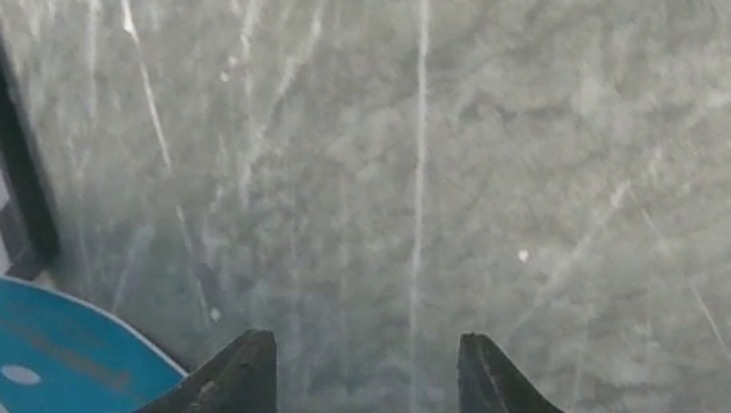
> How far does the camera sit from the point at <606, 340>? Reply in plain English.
As far as I can tell, the point at <606, 340> is 255 millimeters from the camera.
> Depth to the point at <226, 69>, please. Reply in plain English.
The camera is separated from the point at <226, 69> by 384 millimeters.
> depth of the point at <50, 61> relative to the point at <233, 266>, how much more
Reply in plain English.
In this image, the point at <50, 61> is behind the point at <233, 266> by roughly 116 millimeters.
